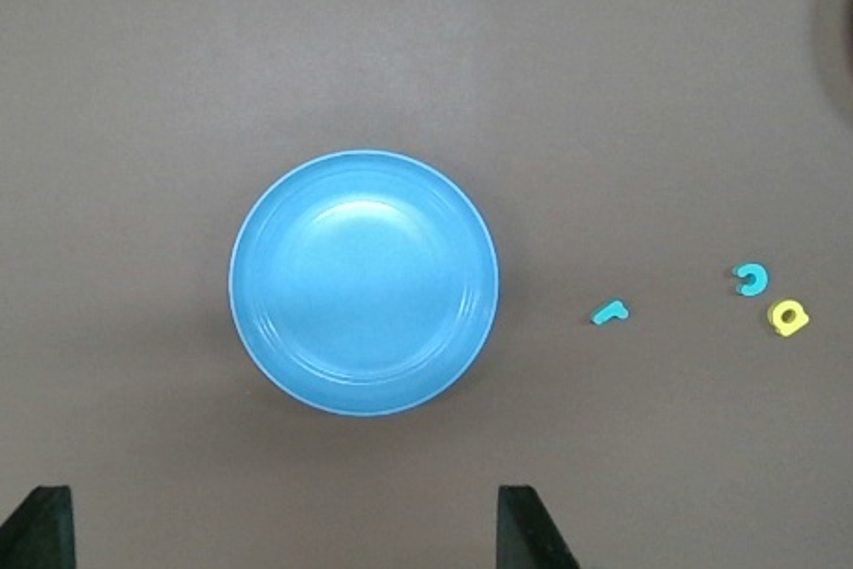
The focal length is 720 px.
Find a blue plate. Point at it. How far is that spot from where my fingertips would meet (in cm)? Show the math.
Where the fingertips would meet: pixel (287, 501), depth ≈ 16.4 cm
Blue plate: pixel (361, 276), depth ≈ 54.4 cm
Forward = object depth - fingertip depth = 54.4 - 16.4 = 38.0 cm
Right of the fingertips ≈ 3.2 cm
Down from the fingertips ≈ -2.7 cm
Straight-line distance = √(forward² + right² + down²) = √(38.0² + 3.2² + (-2.7)²) = 38.2 cm
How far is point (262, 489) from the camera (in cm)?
56.8
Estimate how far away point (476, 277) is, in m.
0.535
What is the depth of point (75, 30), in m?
0.536
